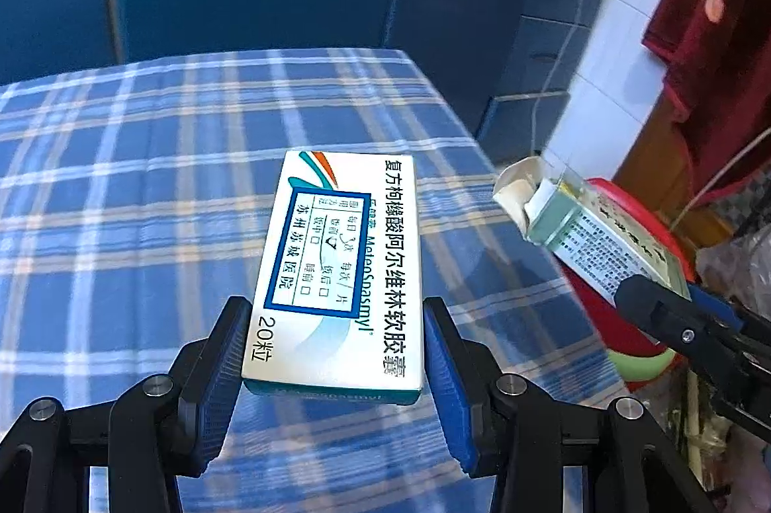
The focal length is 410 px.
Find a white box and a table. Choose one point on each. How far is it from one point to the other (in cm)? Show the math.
White box: at (342, 272), depth ≈ 11.9 cm
Table: at (18, 225), depth ≈ 21.9 cm
Offset across the image ≈ 22.4 cm
Depth offset = 21.9 − 11.9 = 10.0 cm
Distance = √(offset across the image² + depth offset²) = √(22.4² + 10.0²) = 24.5 cm
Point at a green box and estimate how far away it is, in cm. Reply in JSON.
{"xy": [587, 238], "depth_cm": 14.7}
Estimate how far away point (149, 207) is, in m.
0.249
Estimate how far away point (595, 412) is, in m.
0.068
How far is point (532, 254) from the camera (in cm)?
26.3
